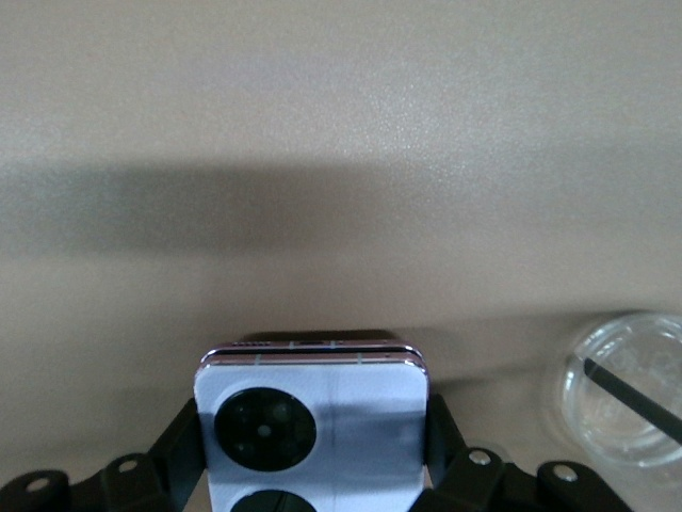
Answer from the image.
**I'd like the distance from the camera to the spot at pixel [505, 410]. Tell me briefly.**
15.3 centimetres.

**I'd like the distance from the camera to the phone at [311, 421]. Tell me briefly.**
12.7 centimetres.

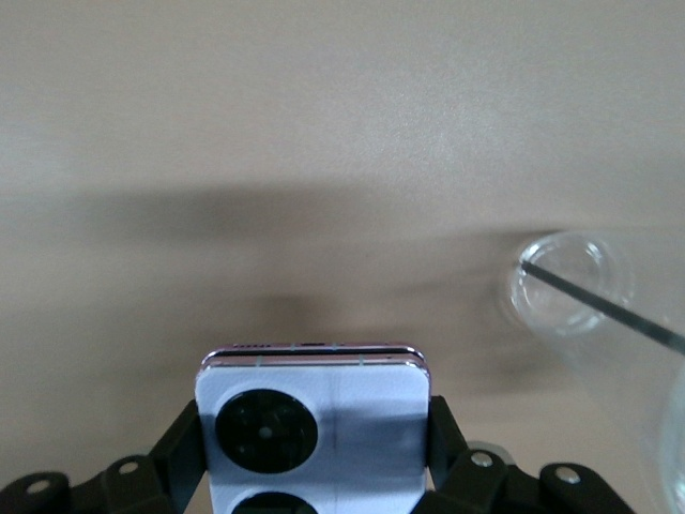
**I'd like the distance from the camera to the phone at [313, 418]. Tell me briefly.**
12.6 centimetres.

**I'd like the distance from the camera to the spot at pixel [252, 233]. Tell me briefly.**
22.4 centimetres.

